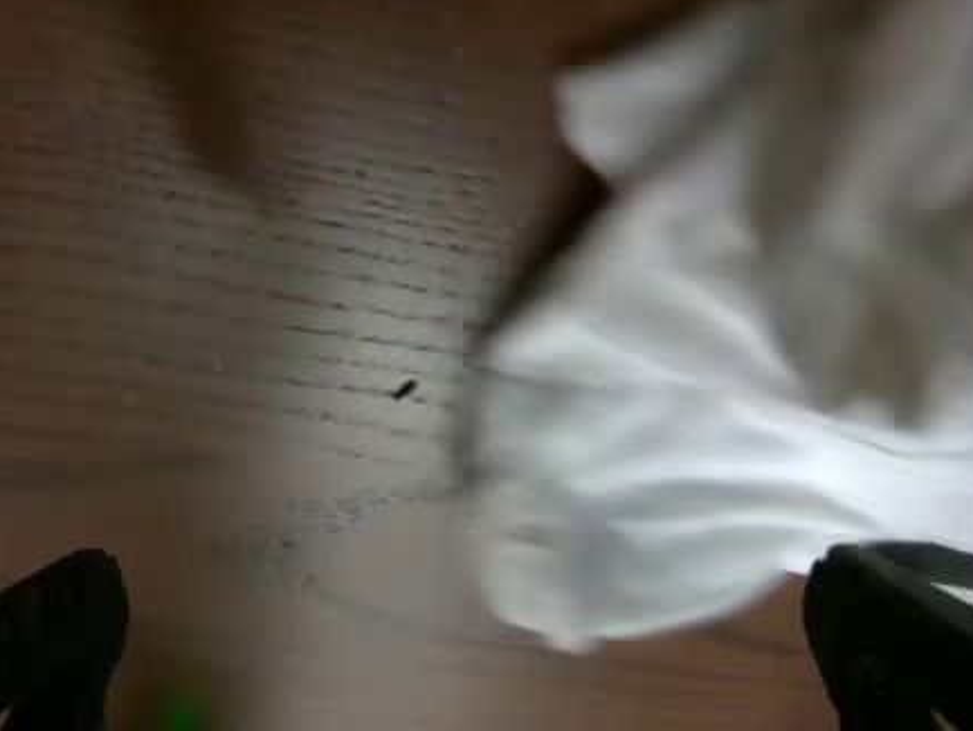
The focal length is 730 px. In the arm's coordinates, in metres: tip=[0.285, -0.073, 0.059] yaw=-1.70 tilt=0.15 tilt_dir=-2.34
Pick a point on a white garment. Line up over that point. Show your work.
White garment: pixel (839, 349)
Going straight down, the gripper lands at: (422, 309)
Gap right in the image ≈ 0.084 m
Gap up in the image ≈ -0.003 m
Image right, in the arm's axes = (cos(yaw), sin(yaw)) = (cos(-1.70), sin(-1.70)) = (-0.129, -0.992)
Image up, in the arm's axes = (-sin(yaw), cos(yaw)) = (0.992, -0.129)
Move = gap right × image right + gap up × image up = 0.084 × (-0.129, -0.992) + (-0.003) × (0.992, -0.129) = (-0.014, -0.083) m
New position = tip + move = (0.285, -0.073) + (-0.014, -0.083) = (0.271, -0.156) m
Distance to move = √((-0.014)² + (-0.083)²) = 0.084 m
Lined up before moving (within 0.02 m)? 0.084 ≥ 0.02, so no
